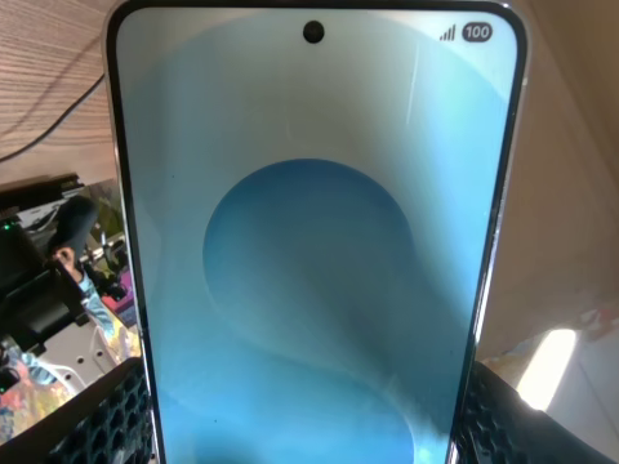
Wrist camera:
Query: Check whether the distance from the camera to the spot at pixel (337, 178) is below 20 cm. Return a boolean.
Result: true
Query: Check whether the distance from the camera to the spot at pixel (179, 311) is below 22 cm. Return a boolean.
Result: true
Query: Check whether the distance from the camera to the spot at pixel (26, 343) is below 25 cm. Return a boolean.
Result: false
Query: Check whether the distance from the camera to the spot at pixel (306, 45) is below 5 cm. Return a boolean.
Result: false
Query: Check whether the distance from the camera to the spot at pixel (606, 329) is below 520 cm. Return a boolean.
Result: true
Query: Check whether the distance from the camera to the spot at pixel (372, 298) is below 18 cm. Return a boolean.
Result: true
